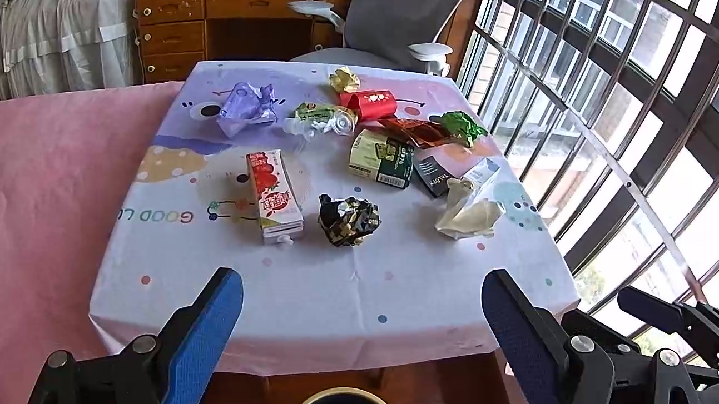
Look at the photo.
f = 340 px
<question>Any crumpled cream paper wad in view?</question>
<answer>yes</answer>
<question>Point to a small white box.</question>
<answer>[481, 172]</answer>
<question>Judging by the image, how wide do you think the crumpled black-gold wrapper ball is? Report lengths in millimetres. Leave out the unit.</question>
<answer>78</answer>
